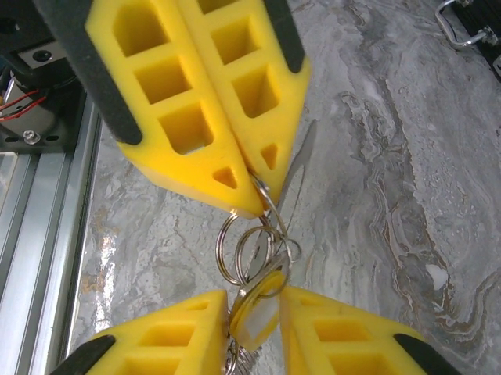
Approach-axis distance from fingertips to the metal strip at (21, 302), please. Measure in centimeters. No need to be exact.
~10 centimeters.
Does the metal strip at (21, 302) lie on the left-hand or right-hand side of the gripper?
Left.
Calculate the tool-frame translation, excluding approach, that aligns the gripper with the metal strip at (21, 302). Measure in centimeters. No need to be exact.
17 centimeters to the left, then 10 centimeters down.
